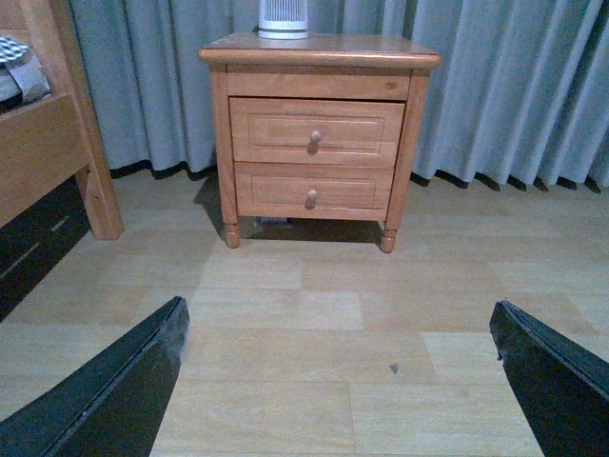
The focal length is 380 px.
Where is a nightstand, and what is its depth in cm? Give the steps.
Location: (318, 113)
Opposite edges: (216, 138), (415, 145)
Size in the image = √((415 - 216)² + (145 - 138)²) = 199 px
True size ≈ 42.8 cm
Depth = focal length · true size / size in the image = 380 · 42.8 / 199 = 81.7 cm
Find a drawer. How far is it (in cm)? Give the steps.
Location: (280, 130)
Opposite edges: (232, 129), (398, 135)
Size in the image = √((398 - 232)² + (135 - 129)²) = 166 px
True size ≈ 35.7 cm
Depth = focal length · true size / size in the image = 380 · 35.7 / 166 = 81.7 cm
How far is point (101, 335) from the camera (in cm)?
73.6
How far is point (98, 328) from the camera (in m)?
0.750
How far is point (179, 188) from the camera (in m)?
1.305
